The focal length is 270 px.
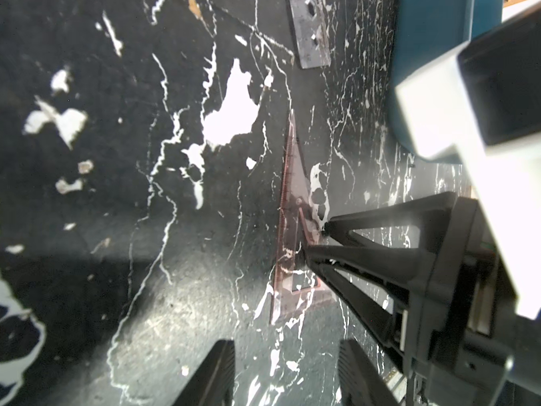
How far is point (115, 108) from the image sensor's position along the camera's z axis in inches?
3.85

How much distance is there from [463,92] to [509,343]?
9.1 centimetres

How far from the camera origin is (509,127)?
8.2 centimetres

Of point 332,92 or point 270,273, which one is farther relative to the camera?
point 332,92

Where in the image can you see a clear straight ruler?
(307,22)

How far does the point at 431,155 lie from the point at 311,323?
0.429 feet

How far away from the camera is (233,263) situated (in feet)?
0.447

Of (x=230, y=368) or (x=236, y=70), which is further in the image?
(x=236, y=70)

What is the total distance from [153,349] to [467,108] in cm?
14.6

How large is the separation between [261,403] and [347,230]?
0.364 ft

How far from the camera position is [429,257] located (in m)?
0.129

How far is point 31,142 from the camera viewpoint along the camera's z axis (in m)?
0.084

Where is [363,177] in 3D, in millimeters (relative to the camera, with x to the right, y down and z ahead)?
(80, -20, 224)

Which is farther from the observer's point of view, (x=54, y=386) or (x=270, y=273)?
(x=270, y=273)

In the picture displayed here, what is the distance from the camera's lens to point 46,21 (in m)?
0.084

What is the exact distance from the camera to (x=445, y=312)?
11.6 cm

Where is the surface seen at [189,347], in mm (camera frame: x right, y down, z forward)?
(-36, 60, 122)

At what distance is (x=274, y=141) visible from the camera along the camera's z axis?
150mm
